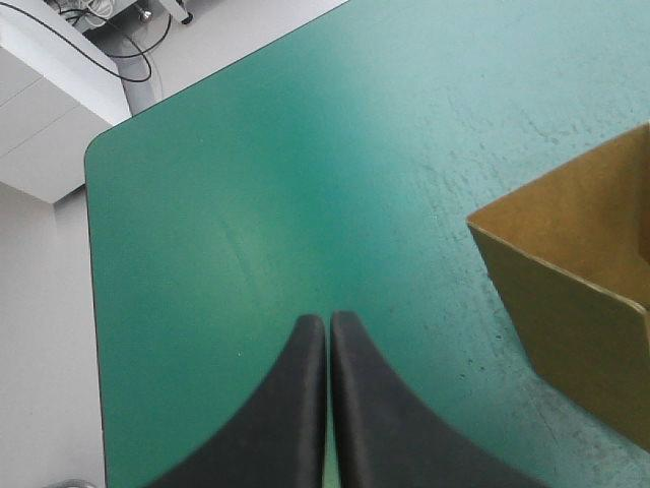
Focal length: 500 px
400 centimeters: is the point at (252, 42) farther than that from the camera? no
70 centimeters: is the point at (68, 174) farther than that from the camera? yes
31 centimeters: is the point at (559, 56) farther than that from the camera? yes
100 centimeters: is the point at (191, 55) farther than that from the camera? yes
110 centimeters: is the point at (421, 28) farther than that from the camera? no
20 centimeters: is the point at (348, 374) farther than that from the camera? no
